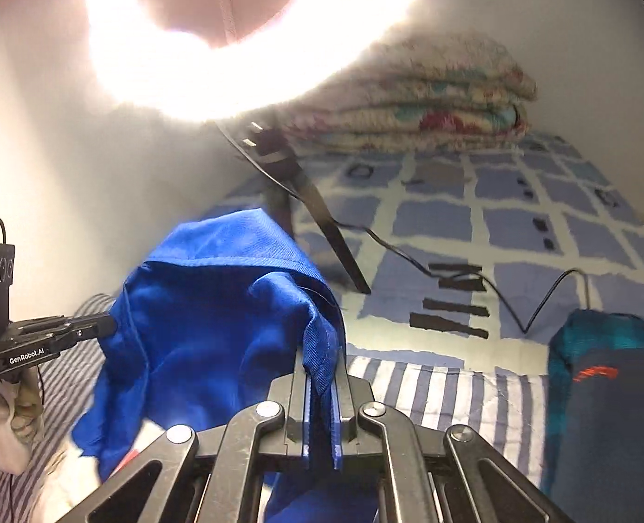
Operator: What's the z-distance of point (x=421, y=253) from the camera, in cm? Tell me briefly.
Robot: The distance between the lens and point (x=421, y=253) is 34.8 centimetres.
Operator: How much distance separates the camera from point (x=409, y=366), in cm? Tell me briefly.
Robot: Point (x=409, y=366) sits 20.8 centimetres from the camera.
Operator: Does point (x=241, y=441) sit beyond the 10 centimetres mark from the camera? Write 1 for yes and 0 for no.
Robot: 0
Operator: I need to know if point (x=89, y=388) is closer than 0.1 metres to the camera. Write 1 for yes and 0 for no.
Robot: 0
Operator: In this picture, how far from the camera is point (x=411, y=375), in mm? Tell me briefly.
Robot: Looking through the camera, point (x=411, y=375) is about 203 millimetres away.
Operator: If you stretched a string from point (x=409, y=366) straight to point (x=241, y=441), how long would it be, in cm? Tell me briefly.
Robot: The distance from point (x=409, y=366) to point (x=241, y=441) is 17.6 centimetres.
